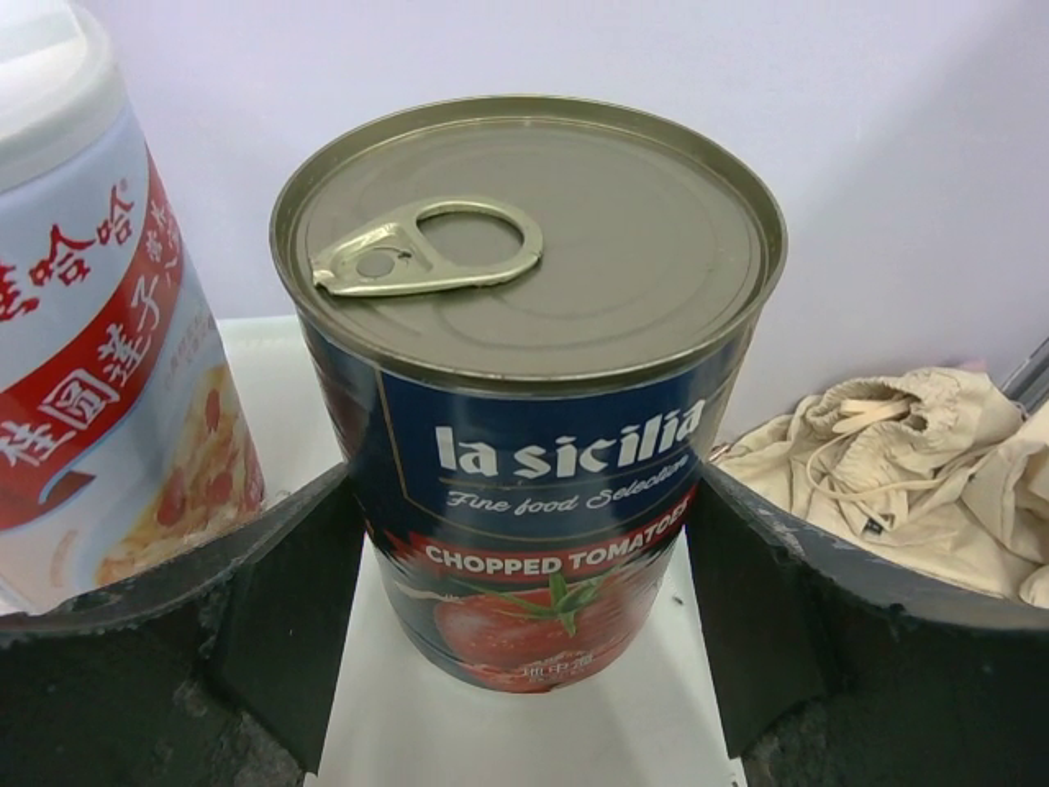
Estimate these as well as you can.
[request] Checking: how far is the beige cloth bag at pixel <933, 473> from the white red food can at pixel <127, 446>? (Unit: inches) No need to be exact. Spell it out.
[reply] Twenty-four inches.
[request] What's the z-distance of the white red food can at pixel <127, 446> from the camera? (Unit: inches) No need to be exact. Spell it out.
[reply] Five inches.
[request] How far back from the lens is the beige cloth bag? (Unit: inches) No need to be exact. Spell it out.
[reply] Twenty-one inches.
